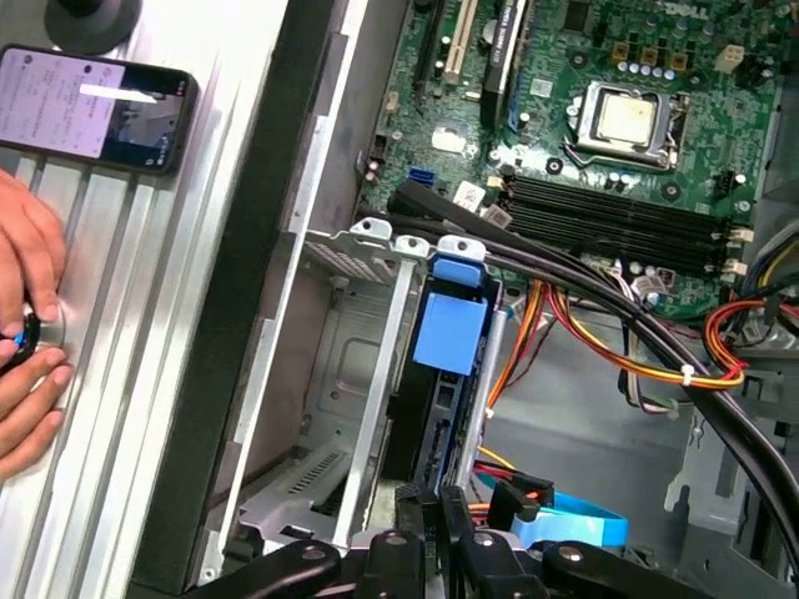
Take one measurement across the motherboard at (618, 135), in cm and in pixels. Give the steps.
Real size: about 25.0 cm
Endpoints: (388, 86), (764, 167)
Size in the image = sqrt((764 - 388)^2 + (167 - 86)^2) = 385 px
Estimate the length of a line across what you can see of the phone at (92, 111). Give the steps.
Real size: about 8.0 cm
Endpoints: (85, 161), (101, 59)
Size in the image = sqrt((101 - 85)^2 + (161 - 59)^2) = 103 px
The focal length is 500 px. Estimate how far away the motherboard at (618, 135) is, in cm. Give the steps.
Distance = focal length * real size / size in the image = 500 * 25.0 / 385 = 32.5 cm
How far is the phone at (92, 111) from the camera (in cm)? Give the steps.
Distance = focal length * real size / size in the image = 500 * 8.0 / 103 = 38.8 cm
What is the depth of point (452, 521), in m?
0.12
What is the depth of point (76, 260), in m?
0.37
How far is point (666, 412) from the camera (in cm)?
28.2
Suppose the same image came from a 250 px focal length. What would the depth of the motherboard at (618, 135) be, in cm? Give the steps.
Distance = focal length * real size / size in the image = 250 * 25.0 / 385 = 16.2 cm
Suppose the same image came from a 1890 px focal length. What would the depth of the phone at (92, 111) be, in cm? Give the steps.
Distance = focal length * real size / size in the image = 1890 * 8.0 / 103 = 146.8 cm
